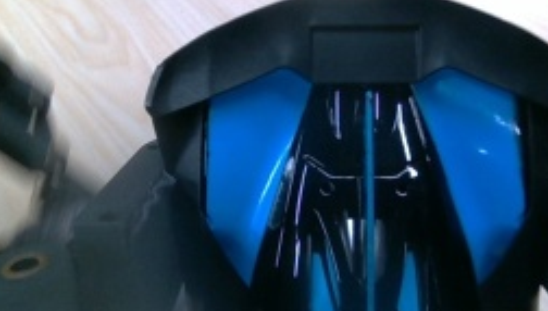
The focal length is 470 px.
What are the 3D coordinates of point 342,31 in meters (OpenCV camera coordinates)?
(0.011, -0.019, 0.072)

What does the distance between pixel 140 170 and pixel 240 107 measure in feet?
0.069

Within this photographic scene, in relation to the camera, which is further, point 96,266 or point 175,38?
point 175,38

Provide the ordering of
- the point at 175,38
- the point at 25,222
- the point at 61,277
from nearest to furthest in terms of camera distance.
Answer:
the point at 61,277 → the point at 25,222 → the point at 175,38

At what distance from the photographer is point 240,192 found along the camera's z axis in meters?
0.077

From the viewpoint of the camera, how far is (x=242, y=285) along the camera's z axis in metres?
0.077

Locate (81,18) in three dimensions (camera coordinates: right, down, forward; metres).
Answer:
(-0.139, -0.100, 0.350)

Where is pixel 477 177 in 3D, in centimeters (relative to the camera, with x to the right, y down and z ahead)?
(3.2, 0.3, 7.3)

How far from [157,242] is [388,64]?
0.045 m

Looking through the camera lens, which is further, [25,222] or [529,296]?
[25,222]

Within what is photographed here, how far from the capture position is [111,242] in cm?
6.6

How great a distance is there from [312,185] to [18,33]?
0.345m

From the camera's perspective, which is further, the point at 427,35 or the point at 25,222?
the point at 25,222

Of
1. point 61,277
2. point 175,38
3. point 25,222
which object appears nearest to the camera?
point 61,277

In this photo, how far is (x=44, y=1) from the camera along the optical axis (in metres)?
0.367

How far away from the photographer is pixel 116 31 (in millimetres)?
336

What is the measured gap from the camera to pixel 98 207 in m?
0.071

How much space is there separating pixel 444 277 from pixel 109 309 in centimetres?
5.2

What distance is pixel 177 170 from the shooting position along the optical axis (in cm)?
7.9

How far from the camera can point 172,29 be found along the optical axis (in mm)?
329

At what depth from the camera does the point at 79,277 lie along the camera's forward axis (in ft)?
0.216

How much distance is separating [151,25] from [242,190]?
0.944ft

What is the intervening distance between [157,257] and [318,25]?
0.044 meters
